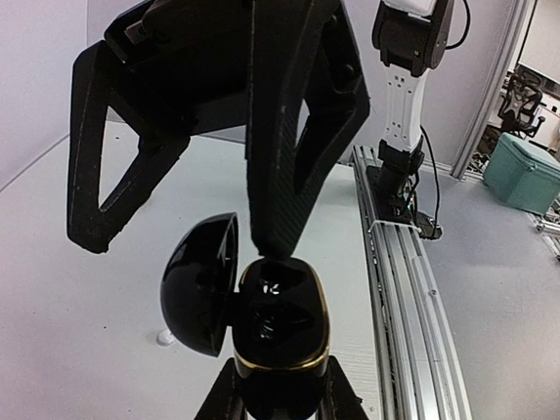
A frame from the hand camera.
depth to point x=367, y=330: 0.42 m
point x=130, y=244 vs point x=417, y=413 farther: Point x=130, y=244
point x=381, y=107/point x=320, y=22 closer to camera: Point x=320, y=22
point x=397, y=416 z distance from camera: 0.32 m
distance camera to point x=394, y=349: 0.40 m
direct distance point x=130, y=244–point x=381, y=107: 0.65 m
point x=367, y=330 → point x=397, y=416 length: 0.13 m
